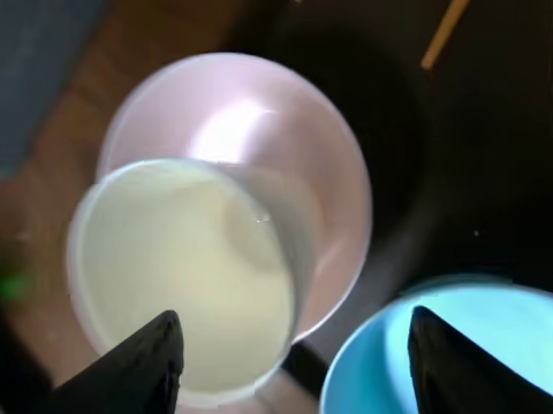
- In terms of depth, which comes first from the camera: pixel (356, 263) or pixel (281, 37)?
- pixel (356, 263)
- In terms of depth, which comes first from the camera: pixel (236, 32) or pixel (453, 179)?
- pixel (453, 179)
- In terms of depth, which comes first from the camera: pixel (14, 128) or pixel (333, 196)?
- pixel (333, 196)
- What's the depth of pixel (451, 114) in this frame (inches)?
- roughly 6.1 inches
